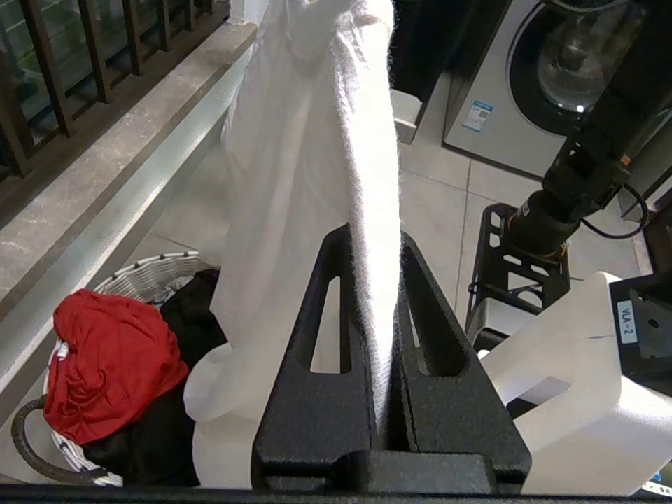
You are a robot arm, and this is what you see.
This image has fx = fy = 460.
sensor-to-spot at pixel (133, 33) distance ... 38.0 inches
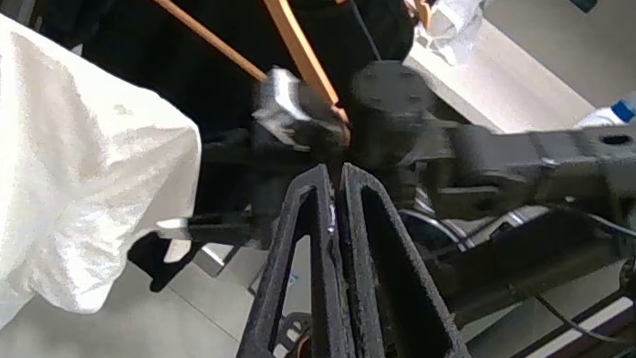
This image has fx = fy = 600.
sensor-to-spot at pixel (68, 99) distance ... 16.2 inches
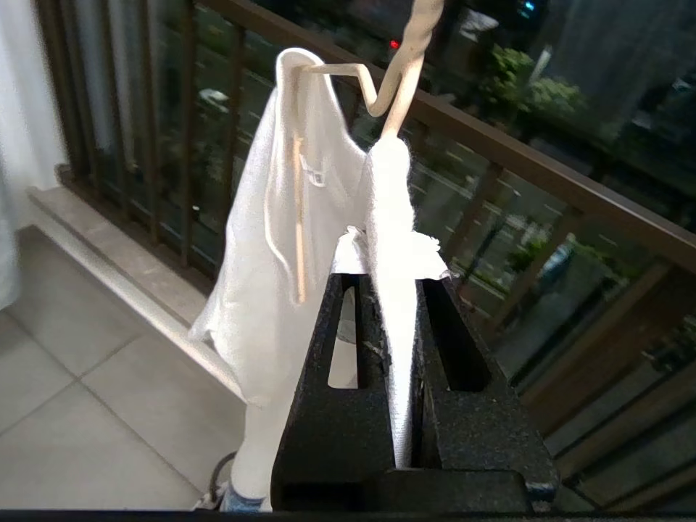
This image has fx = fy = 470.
sensor-to-spot at pixel (156, 336) distance ... 58.1 inches
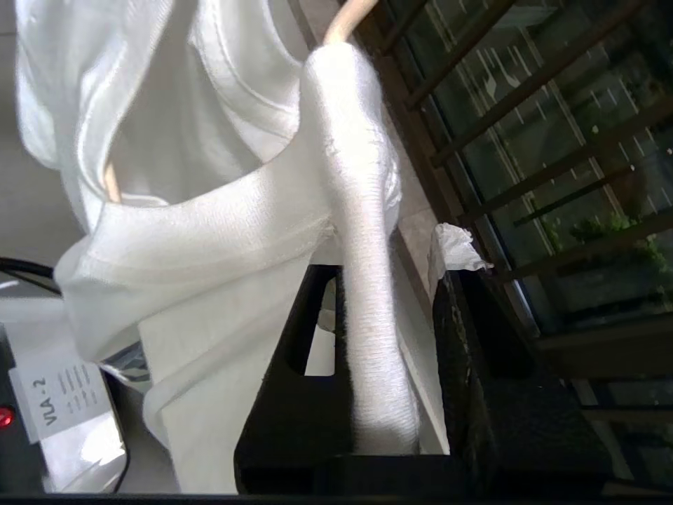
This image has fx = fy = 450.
sensor-to-spot at pixel (535, 134) distance ... 27.4 inches
